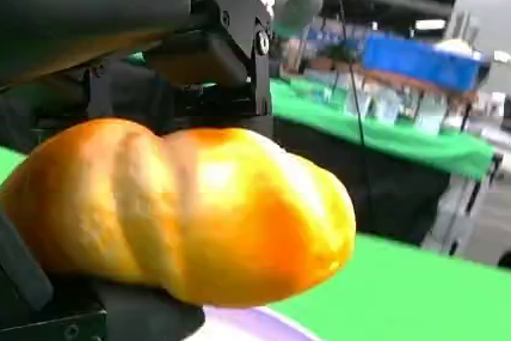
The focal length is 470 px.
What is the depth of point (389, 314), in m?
0.355
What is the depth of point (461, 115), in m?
1.051
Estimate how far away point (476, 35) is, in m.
1.358
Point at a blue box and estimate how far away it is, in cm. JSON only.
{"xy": [404, 58], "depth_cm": 97.6}
